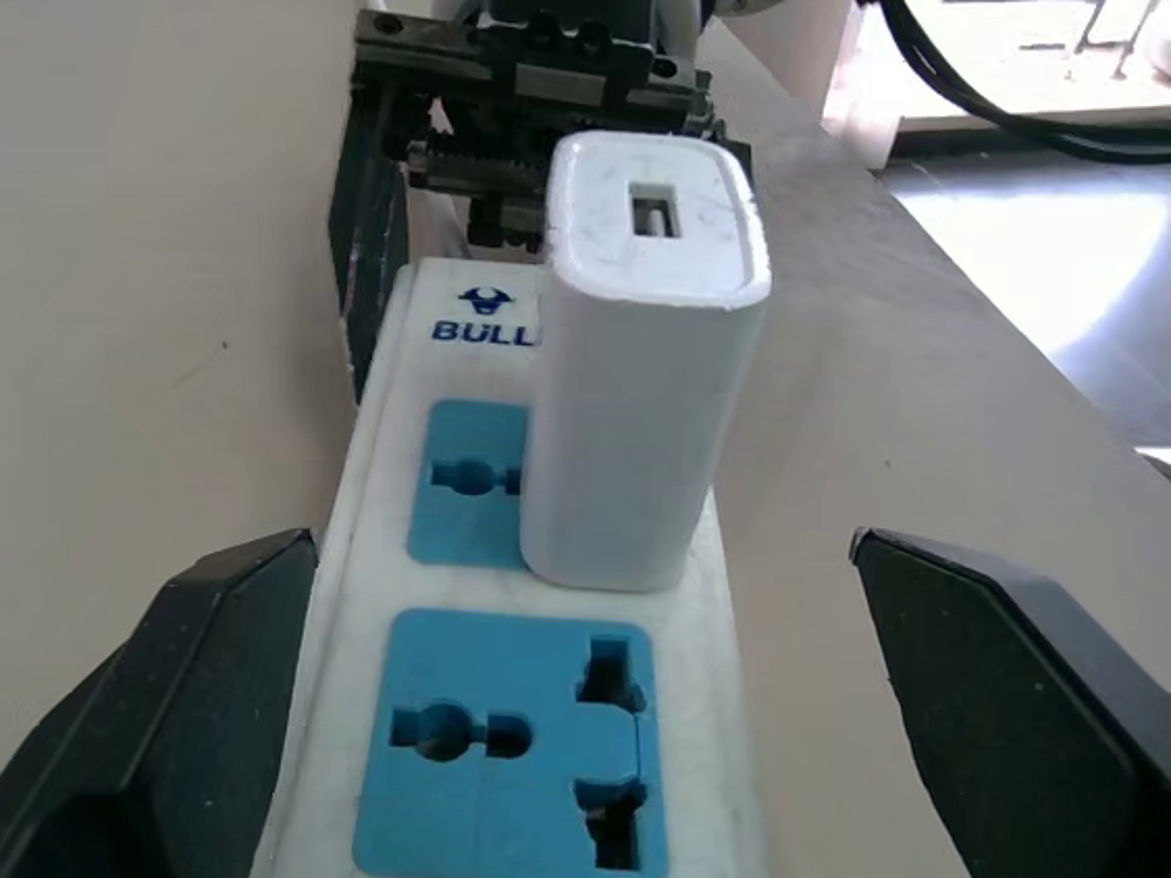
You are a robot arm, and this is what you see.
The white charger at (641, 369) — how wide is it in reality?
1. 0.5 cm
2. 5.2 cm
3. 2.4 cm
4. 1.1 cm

3. 2.4 cm

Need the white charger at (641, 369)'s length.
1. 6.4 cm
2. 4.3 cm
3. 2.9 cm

1. 6.4 cm

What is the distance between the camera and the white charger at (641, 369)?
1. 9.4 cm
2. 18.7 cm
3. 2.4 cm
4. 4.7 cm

1. 9.4 cm

